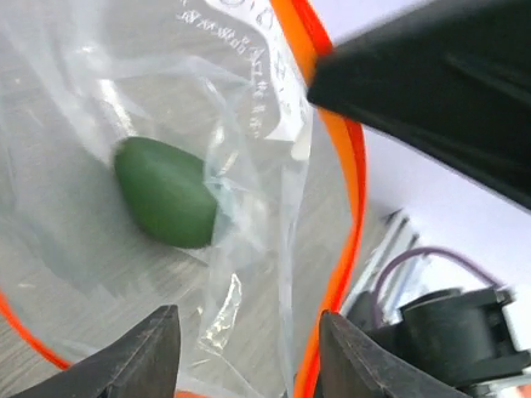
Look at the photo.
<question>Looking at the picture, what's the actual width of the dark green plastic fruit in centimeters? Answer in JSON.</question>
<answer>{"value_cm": 5.4}</answer>
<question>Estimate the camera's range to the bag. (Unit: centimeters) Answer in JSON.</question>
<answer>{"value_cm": 35.2}</answer>
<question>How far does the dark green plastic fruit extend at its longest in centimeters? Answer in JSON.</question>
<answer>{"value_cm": 7.9}</answer>
